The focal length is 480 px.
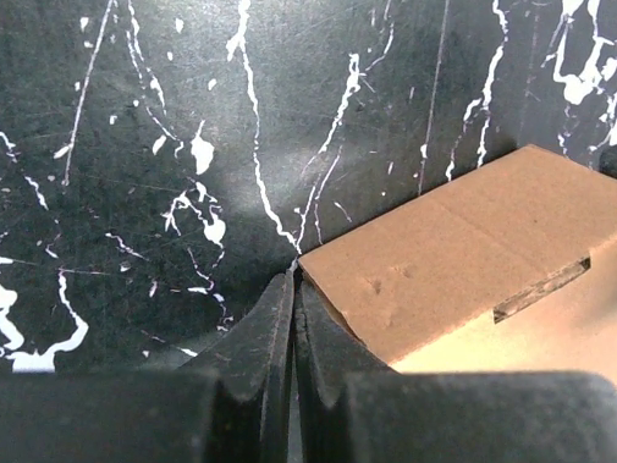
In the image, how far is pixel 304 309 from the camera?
0.111m

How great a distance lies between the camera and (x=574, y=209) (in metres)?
0.130

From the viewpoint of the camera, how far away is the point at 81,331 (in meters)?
0.128

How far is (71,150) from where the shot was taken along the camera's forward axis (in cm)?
10.8

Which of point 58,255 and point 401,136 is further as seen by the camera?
point 401,136

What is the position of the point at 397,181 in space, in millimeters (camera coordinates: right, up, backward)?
(28, 16, -151)

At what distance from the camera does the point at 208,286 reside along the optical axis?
0.456 ft

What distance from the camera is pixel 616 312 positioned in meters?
0.137

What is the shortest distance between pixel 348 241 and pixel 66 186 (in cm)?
7.8

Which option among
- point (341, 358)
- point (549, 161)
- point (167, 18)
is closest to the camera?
point (341, 358)

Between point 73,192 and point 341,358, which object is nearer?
point 341,358

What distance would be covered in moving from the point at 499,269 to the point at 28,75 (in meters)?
0.117

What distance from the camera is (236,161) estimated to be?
0.413ft

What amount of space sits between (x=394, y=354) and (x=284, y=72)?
7.4cm

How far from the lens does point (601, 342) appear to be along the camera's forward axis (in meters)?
0.142

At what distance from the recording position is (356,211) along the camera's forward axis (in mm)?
149

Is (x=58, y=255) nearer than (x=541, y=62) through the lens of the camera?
Yes

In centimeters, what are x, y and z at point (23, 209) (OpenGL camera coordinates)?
(-6.6, 0.5, -10.9)

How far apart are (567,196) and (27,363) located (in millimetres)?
155

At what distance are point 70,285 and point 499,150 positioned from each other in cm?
13.9

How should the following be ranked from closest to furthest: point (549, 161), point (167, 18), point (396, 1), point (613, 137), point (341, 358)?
point (341, 358)
point (167, 18)
point (396, 1)
point (549, 161)
point (613, 137)

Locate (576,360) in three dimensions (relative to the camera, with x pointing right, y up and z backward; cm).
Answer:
(7.9, -3.8, -14.1)

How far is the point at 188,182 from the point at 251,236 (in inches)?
0.98
